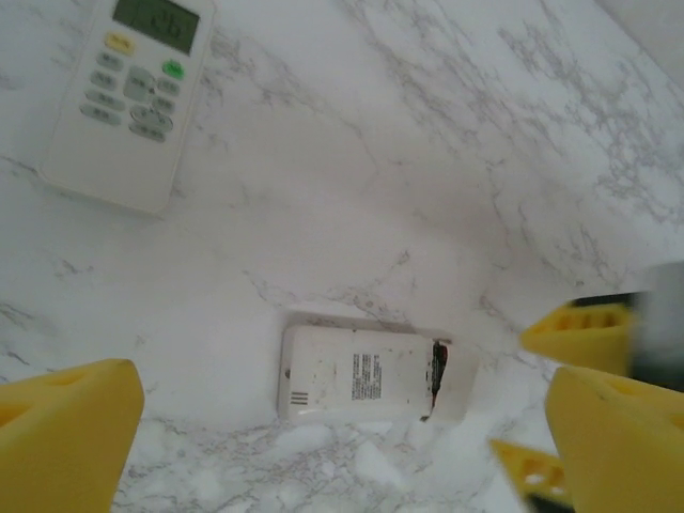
Which way the white slim plastic remote control at (126, 104) moves to reach the printed label at (367, 378), left or right in the image: right.
The vertical direction in the picture that takes the printed label at (367, 378) to the white slim plastic remote control at (126, 104) is up.
